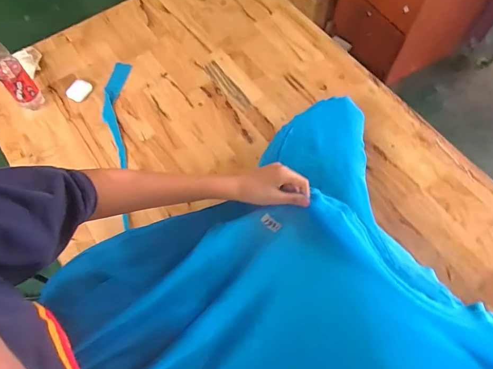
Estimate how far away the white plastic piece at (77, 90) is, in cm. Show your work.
Edge pixels: (87, 81), (71, 100)
Physical span ≈ 5.7 cm
Span in the image = √((87 - 71)² + (100 - 81)²) = 25 px
Focal length ≈ 370 px
Distance = focal length × physical span / span in the image = 370 × 5.7 / 25 = 84.4 cm
